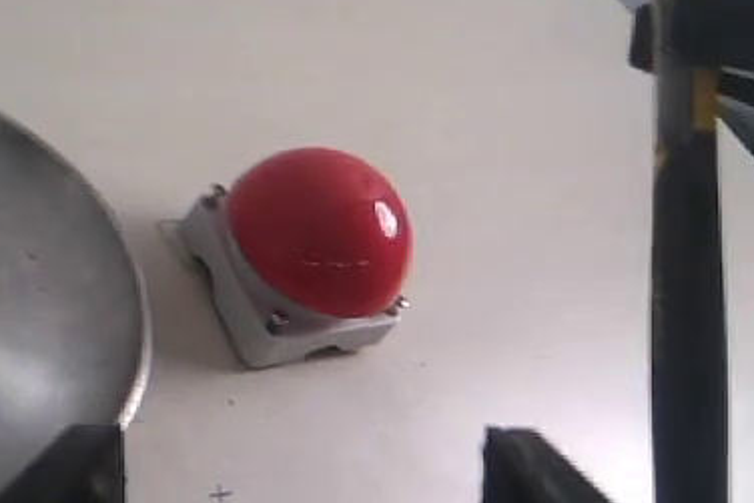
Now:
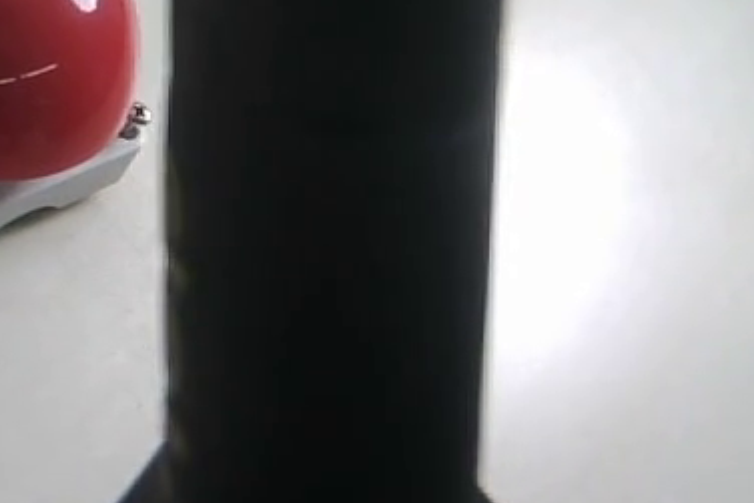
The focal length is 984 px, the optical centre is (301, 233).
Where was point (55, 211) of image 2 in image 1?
[339, 352]
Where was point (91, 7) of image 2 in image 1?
[391, 234]
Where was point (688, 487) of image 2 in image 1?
out of view
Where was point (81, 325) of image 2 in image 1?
[346, 423]
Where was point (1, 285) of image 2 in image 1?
[305, 387]
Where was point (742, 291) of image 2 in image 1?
out of view
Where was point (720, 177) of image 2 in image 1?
out of view
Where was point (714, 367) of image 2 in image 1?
out of view
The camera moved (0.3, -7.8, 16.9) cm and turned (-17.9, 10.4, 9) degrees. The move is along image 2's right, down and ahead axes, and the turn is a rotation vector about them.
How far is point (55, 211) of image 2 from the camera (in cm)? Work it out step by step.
Match in image 1: (339, 352)
Lens distortion: small
With the camera's turn undone = (339, 352) rotated by (17.9, -10.4, -9) degrees = (152, 49)
Parallax in y = 49 - 211 = -162 px
Pixels from centre = 49 - 233 = -184 px
Depth = (focal length * move down - pixels from centre * move ahead) / parallax = (984 * (-7.8) - (-184) * 16.9) / (-162) = (-7675.2 - (-3109.6)) / (-162) = -4565.6 / (-162) = 28.2 cm
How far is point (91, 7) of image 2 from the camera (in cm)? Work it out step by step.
Match in image 1: (391, 234)
Lens distortion: small
With the camera's turn undone = (391, 234) rotated by (17.9, -10.4, -9) degrees = (185, -84)
Parallax in x = 185 - 91 = 94 px
Pixels from centre = 185 - 301 = -116 px
Depth = (focal length * move right - pixels from centre * move ahead) / parallax = (984 * 0.3 - (-116) * 16.9) / 94 = (295.2 - (-1960.4)) / 94 = 2255.6 / 94 = 24.0 cm
